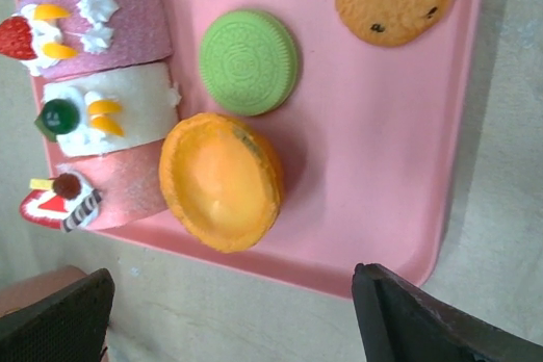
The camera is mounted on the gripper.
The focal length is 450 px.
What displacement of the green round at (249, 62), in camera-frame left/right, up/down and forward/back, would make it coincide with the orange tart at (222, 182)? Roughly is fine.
1 cm to the left; 5 cm down; 1 cm forward.
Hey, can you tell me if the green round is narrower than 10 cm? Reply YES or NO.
YES.
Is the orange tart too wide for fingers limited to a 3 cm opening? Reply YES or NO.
YES.
